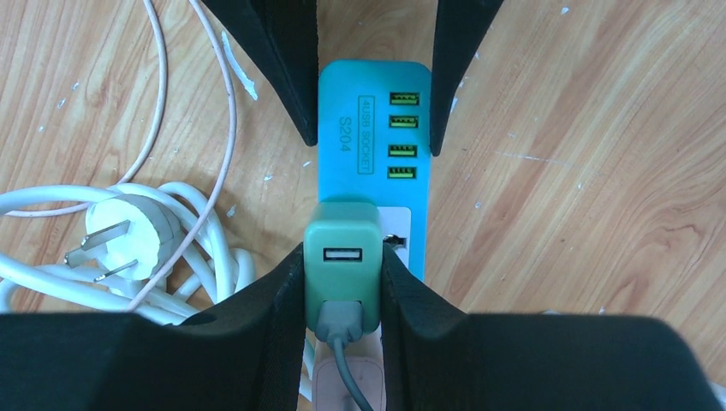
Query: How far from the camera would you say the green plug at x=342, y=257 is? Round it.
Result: 12 cm.
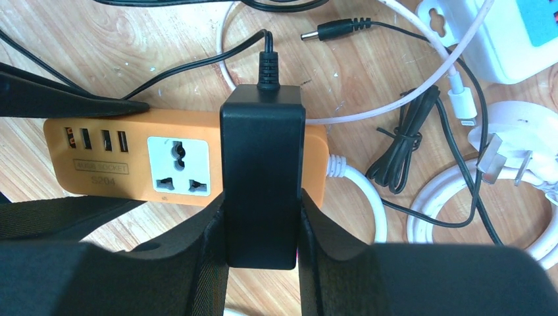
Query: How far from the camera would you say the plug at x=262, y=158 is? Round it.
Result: 10 cm.
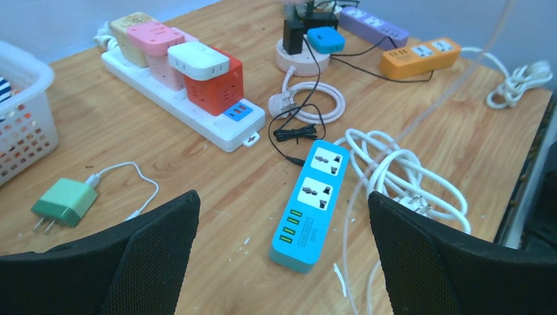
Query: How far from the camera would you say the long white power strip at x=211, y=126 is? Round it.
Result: 38 cm.
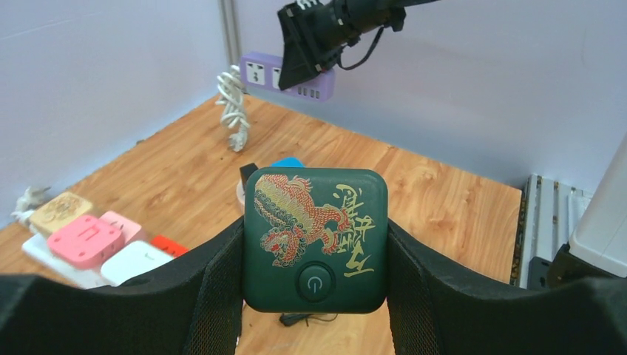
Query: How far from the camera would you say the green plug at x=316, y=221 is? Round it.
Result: 12 cm.
